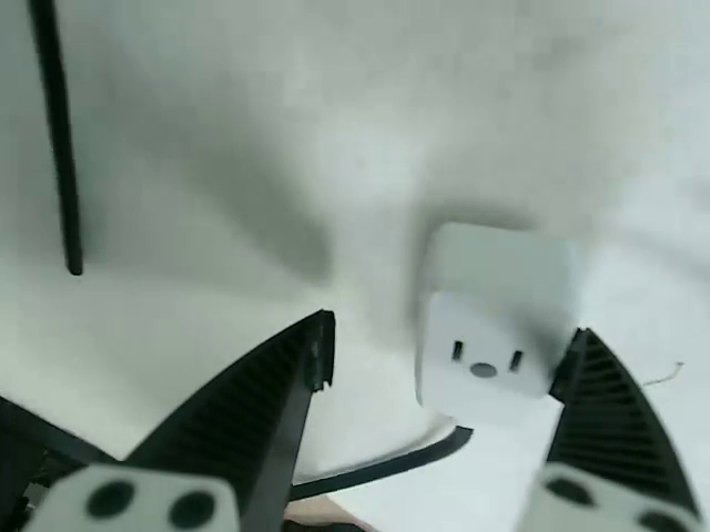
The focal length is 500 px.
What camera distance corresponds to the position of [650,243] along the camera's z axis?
0.108 meters

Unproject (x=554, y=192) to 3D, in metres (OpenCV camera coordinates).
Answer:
(0.039, -0.015, 0.104)

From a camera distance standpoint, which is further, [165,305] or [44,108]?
[165,305]

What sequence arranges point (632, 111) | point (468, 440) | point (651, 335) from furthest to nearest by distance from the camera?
point (468, 440) > point (651, 335) > point (632, 111)

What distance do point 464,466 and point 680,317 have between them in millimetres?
88

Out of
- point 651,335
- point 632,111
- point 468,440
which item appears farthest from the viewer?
point 468,440

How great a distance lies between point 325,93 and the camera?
9.7cm

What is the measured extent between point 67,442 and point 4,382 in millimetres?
35

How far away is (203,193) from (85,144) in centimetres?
2.6

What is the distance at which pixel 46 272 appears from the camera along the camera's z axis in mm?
135

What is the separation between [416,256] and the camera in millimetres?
117

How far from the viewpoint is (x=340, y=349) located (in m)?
0.139

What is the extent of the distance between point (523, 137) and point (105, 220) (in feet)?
0.322

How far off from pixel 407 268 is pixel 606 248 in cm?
4.4

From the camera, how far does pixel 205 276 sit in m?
0.131

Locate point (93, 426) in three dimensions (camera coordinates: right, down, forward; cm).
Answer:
(-9.8, 5.8, 18.1)

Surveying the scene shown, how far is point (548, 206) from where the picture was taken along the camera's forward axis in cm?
10.6

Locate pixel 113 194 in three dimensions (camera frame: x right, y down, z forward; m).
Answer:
(-0.059, -0.017, 0.118)

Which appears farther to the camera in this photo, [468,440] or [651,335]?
[468,440]

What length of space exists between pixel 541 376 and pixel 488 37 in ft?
0.233

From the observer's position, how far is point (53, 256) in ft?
0.434

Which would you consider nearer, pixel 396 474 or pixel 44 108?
pixel 44 108

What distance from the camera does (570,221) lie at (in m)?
0.108
